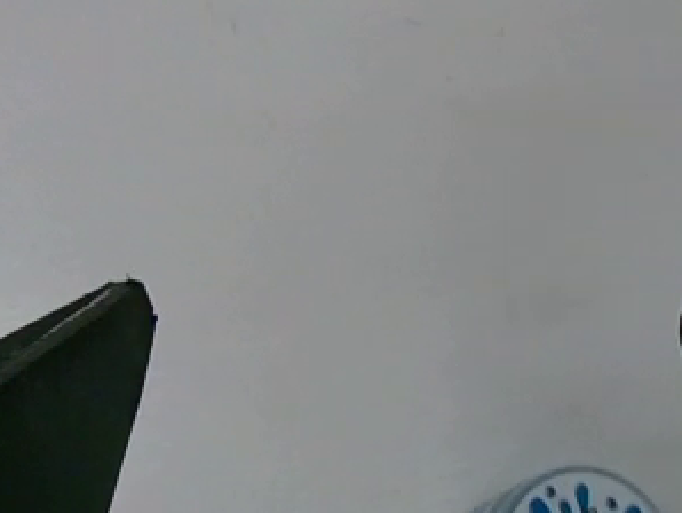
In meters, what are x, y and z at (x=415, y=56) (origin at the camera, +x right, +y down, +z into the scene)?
(0.037, -0.100, 0.441)

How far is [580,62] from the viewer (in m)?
0.447

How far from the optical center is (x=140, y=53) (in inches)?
16.92

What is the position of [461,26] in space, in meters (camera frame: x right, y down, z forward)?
(0.061, -0.117, 0.450)

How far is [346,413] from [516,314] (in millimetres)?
86

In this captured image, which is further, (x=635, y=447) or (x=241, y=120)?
(x=241, y=120)

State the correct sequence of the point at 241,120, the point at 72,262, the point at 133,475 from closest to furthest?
the point at 133,475 < the point at 72,262 < the point at 241,120

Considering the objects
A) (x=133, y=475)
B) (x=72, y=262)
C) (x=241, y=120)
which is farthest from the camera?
(x=241, y=120)

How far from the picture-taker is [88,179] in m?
0.406

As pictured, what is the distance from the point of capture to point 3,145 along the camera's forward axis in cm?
40.9

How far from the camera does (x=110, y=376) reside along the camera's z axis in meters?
0.138

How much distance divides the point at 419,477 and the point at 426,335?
59 mm

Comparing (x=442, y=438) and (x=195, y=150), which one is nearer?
(x=442, y=438)

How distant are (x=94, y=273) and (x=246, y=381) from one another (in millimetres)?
79

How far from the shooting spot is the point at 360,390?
383mm

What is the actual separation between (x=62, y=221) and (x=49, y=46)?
8.9 cm

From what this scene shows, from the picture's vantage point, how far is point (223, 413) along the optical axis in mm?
376

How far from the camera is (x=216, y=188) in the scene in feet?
1.342

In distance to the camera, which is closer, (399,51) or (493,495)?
(493,495)

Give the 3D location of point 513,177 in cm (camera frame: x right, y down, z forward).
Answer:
(8.2, -3.8, 42.2)

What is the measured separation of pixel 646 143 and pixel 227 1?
219 mm

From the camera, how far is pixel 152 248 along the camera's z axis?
398mm

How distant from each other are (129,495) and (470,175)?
0.659 feet
